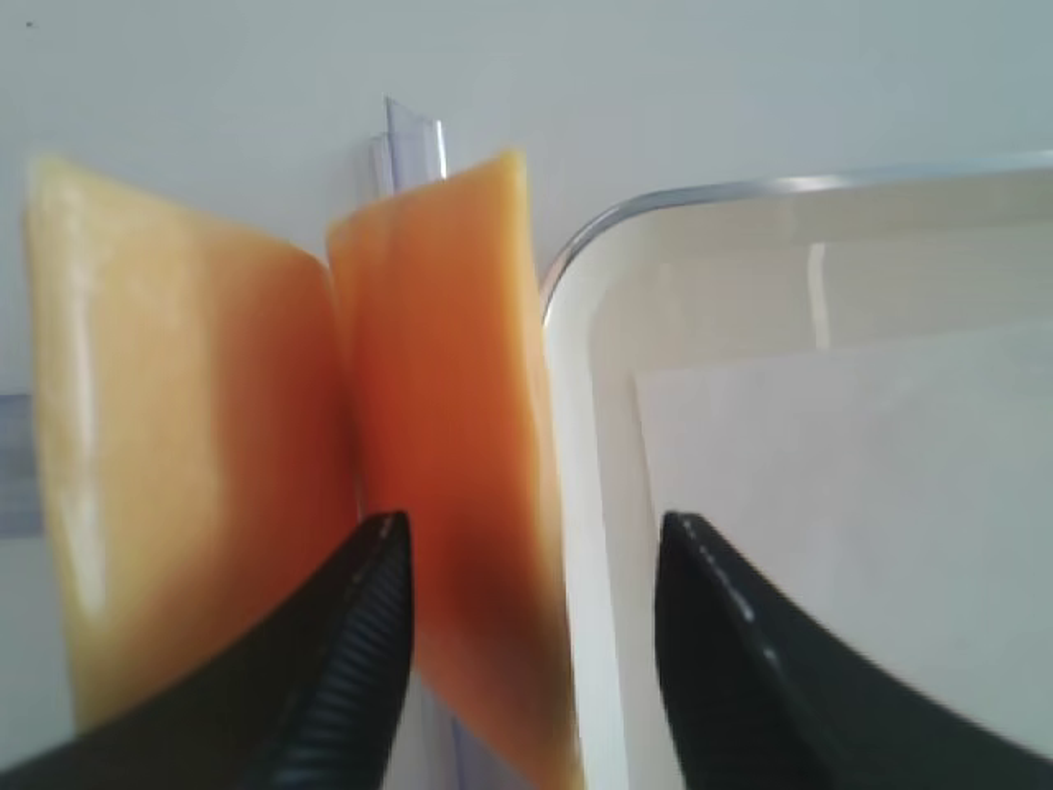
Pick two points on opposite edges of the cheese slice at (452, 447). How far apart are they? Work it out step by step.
True size ≈ 8.4 cm
Edges: (424, 187), (485, 740)
Size in the image = sqrt((485 - 424)^2 + (740 - 187)^2) = 556 px
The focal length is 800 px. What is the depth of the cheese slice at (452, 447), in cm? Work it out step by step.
Distance = focal length * true size / size in the image = 800 * 8.4 / 556 = 12.1 cm
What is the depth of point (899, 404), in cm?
17.6
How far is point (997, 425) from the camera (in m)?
0.17
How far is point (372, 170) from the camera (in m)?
0.18
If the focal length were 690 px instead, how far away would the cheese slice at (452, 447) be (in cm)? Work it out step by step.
Distance = focal length * true size / size in the image = 690 * 8.4 / 556 = 10.4 cm
